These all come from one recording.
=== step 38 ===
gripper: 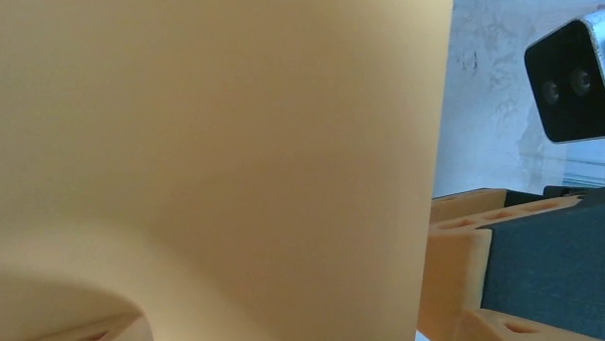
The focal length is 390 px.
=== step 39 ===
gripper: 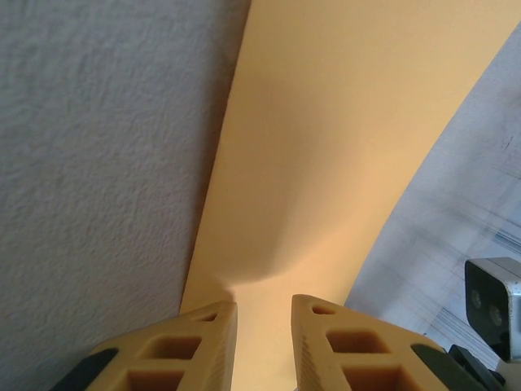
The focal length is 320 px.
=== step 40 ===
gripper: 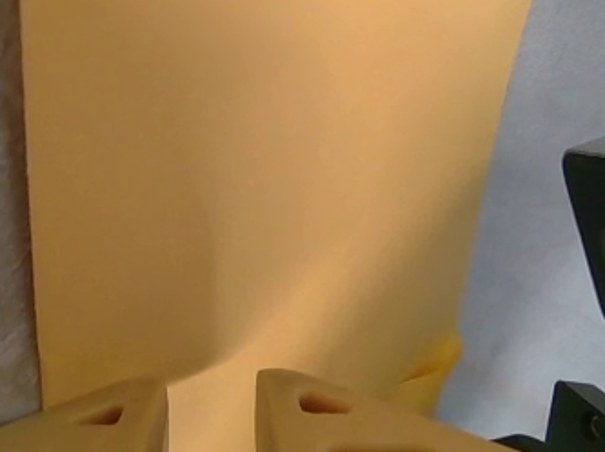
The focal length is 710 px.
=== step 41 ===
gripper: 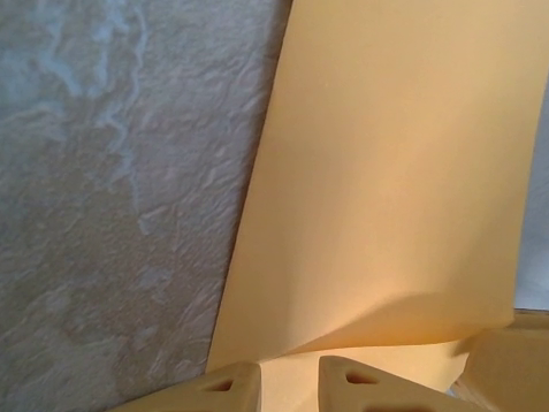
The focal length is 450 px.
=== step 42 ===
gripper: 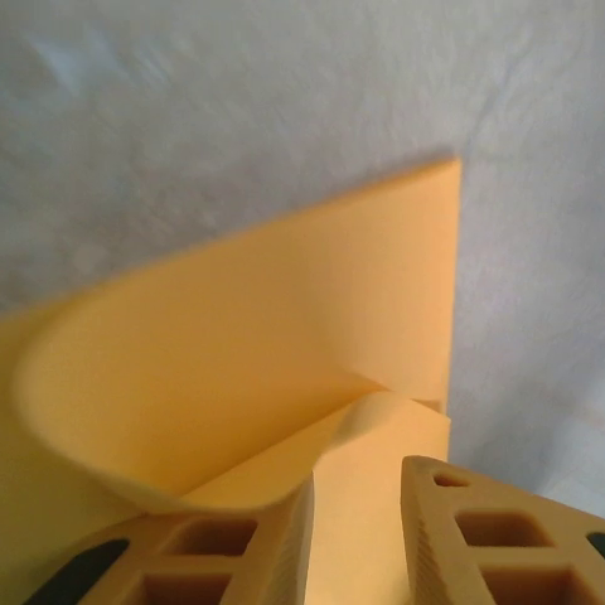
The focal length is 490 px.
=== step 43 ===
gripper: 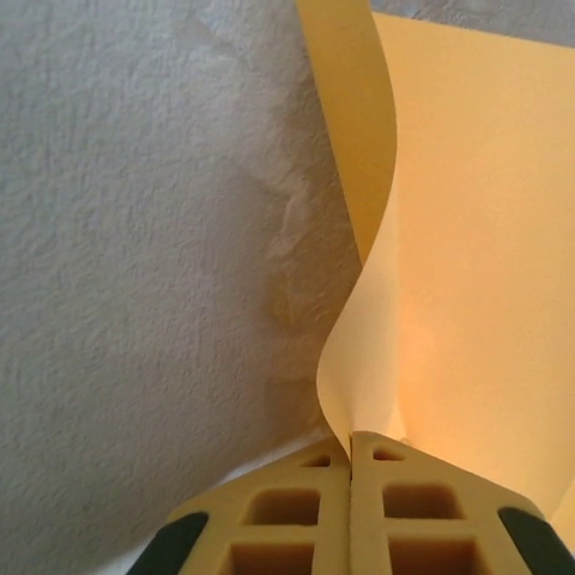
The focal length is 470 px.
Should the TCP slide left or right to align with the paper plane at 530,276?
right
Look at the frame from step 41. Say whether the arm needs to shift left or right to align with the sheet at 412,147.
right
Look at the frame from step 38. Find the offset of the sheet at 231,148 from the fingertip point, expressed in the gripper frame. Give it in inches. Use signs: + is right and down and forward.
(-0.6, -1.6, +0.6)
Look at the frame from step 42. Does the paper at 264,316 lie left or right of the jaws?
left
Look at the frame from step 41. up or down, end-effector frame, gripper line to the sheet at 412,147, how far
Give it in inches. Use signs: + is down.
-1.6
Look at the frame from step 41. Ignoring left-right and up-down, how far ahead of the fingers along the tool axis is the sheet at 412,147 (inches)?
1.0
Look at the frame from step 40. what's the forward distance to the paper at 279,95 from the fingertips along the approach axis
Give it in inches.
0.5
